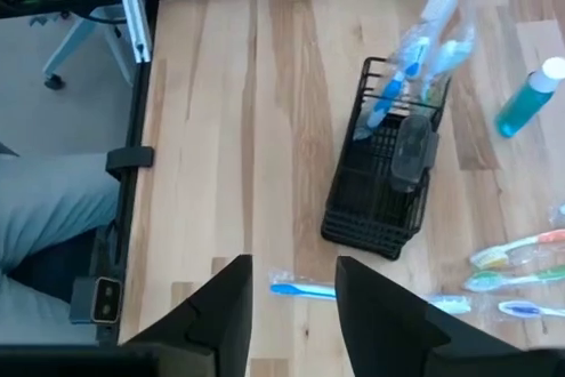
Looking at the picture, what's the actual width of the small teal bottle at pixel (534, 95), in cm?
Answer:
approx. 2.5 centimetres
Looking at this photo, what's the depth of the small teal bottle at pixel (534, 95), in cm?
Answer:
approx. 33.5 centimetres
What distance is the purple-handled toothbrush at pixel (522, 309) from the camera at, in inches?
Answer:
approx. 13.1 inches
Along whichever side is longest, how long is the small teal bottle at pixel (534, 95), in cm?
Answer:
approx. 9.2 centimetres
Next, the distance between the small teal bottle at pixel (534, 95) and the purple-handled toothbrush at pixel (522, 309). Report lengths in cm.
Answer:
approx. 19.5 centimetres
